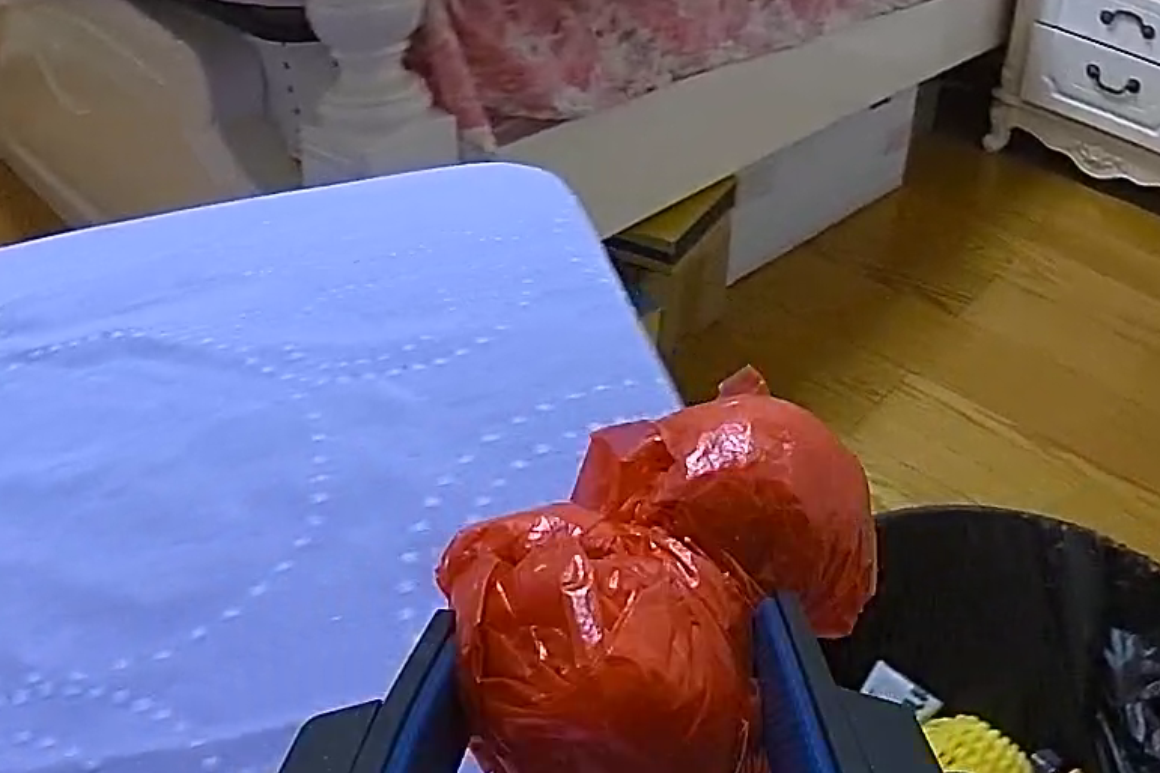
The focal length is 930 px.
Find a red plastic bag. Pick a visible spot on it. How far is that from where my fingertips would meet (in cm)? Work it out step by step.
Where the fingertips would meet: at (605, 645), depth: about 13.1 cm
Red plastic bag: at (604, 644), depth: about 9.7 cm
Ahead = object depth - fingertip depth = 9.7 - 13.1 = -3.4 cm
Right of the fingertips: about 0.0 cm
Down from the fingertips: about -0.9 cm
Total distance = sqrt(ahead^2 + right^2 + down^2) = sqrt((-3.4)^2 + 0.0^2 + (-0.9)^2) = 3.5 cm
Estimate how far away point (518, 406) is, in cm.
26.5
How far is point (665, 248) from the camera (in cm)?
112.1
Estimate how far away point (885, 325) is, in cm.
136.5
